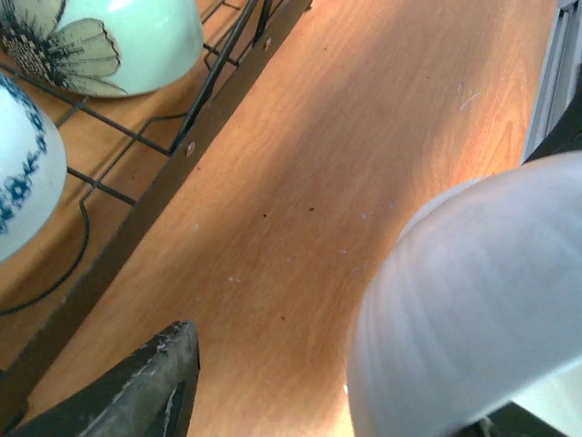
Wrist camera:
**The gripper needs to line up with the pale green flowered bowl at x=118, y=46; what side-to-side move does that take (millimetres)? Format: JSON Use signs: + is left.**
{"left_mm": 91}

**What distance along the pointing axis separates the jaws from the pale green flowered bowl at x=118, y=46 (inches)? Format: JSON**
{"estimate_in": 5.1}

